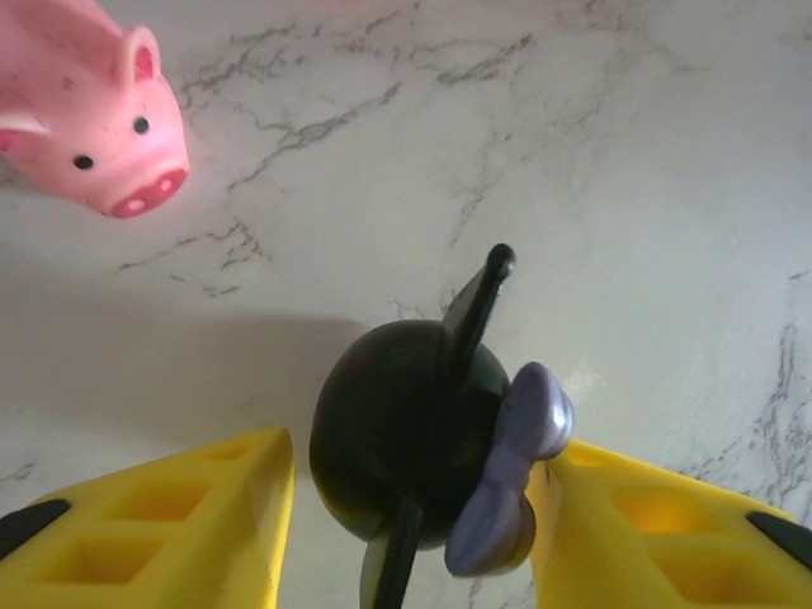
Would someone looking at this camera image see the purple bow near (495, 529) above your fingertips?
no
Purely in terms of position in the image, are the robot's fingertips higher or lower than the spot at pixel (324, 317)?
lower
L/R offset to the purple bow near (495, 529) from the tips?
right: 1.2 cm
